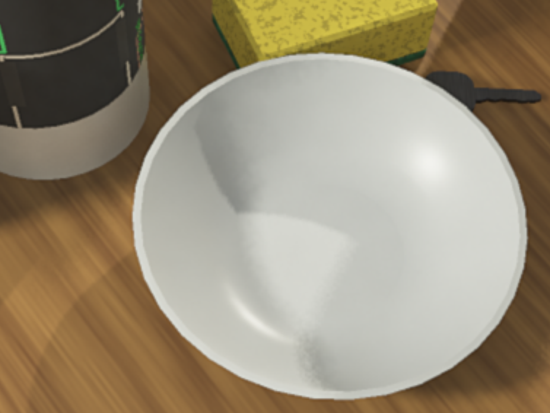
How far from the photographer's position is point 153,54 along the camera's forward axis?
54.4 cm

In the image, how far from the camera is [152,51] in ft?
1.789

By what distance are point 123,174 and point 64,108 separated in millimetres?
54

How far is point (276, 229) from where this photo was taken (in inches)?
19.56

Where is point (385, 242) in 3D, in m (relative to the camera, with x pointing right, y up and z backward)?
(0.048, -0.016, -0.496)

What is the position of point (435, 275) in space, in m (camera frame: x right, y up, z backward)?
(0.069, -0.029, -0.486)

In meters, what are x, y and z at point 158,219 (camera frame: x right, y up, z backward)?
(-0.047, -0.005, -0.470)

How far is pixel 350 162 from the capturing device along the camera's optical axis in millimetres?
513

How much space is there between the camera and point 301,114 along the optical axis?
510 mm

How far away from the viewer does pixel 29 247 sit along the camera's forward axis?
49.2cm

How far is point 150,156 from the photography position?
471 mm

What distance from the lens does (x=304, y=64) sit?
1.642 feet

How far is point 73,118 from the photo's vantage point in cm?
47.4
